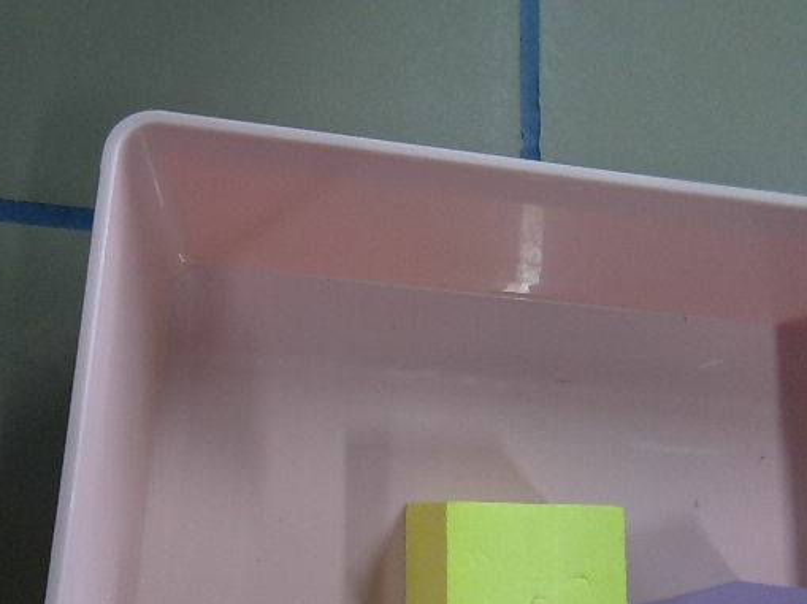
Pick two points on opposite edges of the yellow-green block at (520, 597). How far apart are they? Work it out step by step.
Physical size ≈ 8.0 cm
Opposite edges: (406, 597), (625, 597)
Size in pixels = 625 − 406 = 219 px
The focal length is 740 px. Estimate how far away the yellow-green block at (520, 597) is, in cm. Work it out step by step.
Distance = focal length × physical size / size in pixels = 740 × 8.0 / 219 = 27.0 cm
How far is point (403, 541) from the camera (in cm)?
30.4
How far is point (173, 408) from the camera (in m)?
0.301
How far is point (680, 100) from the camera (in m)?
0.361
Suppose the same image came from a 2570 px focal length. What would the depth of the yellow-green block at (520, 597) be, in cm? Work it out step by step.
Distance = focal length × physical size / size in pixels = 2570 × 8.0 / 219 = 93.9 cm
